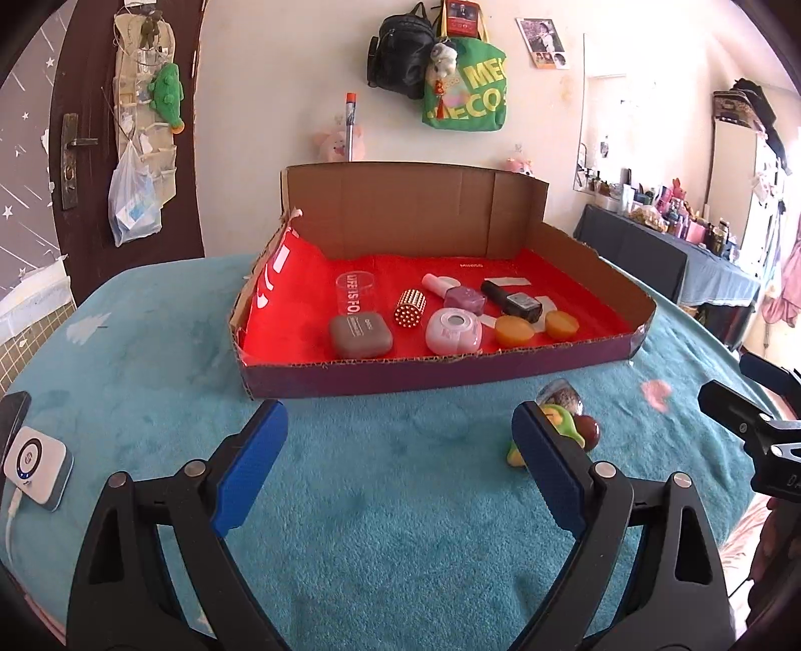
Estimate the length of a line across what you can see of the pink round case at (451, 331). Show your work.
Actual size: about 4.6 cm
Endpoints: (425, 331), (482, 331)
Apparent size = 482 - 425 = 57 px
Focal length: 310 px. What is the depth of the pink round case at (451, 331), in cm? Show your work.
Depth = focal length * actual size / apparent size = 310 * 4.6 / 57 = 25.0 cm
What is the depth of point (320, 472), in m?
0.16
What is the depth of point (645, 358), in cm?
25.6
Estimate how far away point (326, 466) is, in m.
0.16
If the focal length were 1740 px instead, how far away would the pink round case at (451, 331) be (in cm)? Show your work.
Depth = focal length * actual size / apparent size = 1740 * 4.6 / 57 = 140.4 cm
